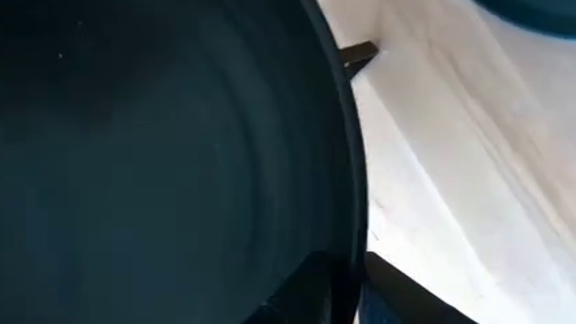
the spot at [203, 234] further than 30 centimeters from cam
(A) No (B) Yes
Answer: A
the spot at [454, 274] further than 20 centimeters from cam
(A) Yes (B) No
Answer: A
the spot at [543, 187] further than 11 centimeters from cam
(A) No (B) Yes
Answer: B
